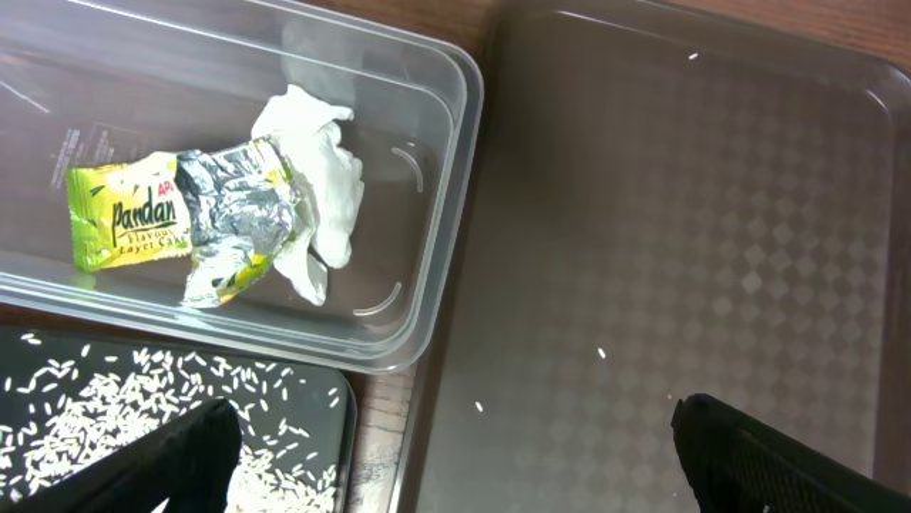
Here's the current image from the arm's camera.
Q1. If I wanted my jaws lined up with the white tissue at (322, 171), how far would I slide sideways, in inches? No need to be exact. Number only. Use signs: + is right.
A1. -3

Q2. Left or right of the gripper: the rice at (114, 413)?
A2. left

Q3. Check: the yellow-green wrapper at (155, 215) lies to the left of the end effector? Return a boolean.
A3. true

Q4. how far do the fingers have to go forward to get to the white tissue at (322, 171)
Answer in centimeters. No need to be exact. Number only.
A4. 15

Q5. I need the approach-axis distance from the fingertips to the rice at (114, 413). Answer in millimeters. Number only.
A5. 110

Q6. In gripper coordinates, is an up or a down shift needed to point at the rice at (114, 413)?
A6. down

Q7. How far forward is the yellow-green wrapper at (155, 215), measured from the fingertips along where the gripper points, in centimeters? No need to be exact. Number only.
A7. 16

